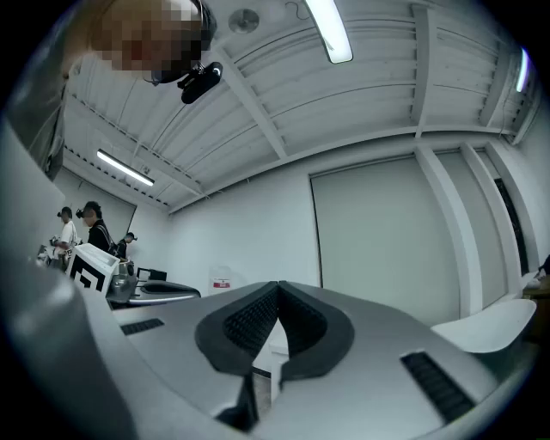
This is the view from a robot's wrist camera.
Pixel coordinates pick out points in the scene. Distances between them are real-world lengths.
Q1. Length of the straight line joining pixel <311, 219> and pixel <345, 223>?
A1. approximately 0.39 meters

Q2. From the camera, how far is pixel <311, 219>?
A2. approximately 1.40 meters

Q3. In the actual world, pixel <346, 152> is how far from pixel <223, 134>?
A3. approximately 1.63 meters

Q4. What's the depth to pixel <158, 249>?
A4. approximately 2.73 meters

